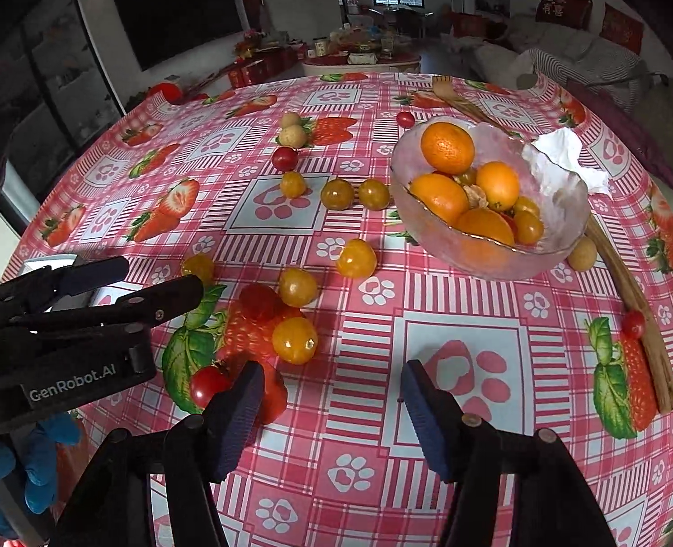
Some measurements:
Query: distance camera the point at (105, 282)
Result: 0.145 m, roughly.
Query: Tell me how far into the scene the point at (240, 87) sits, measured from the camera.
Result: That's 2.367 m.
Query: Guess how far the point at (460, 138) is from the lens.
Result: About 0.147 m from the camera.
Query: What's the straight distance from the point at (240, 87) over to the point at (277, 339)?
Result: My estimate is 3.198 m.
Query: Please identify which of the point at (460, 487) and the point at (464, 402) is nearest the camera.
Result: Closer: the point at (460, 487)
